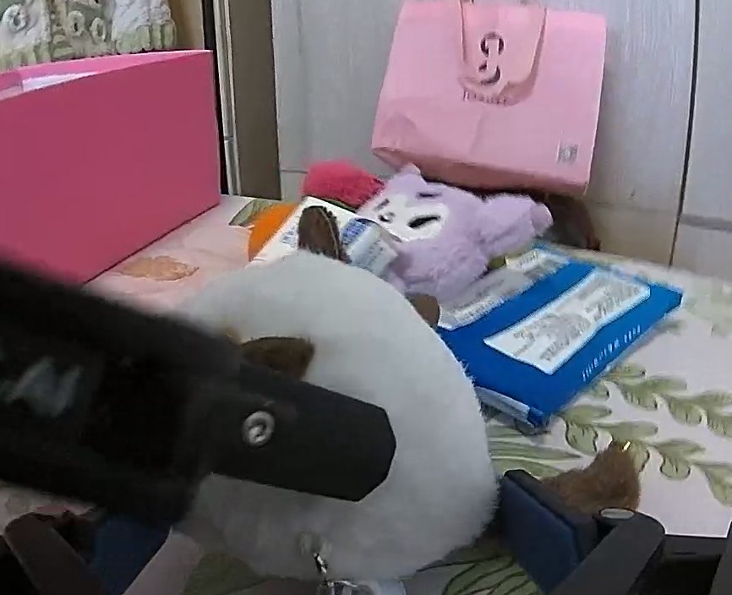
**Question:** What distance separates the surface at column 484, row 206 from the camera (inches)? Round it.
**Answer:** 10 in

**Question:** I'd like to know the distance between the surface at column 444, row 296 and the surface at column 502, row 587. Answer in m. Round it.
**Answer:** 0.13 m

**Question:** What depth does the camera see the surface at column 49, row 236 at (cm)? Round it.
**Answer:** 28 cm

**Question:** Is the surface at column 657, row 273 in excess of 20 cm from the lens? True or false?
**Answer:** True

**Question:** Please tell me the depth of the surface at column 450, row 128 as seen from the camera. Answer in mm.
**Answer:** 843 mm

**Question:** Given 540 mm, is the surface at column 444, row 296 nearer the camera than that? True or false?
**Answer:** True

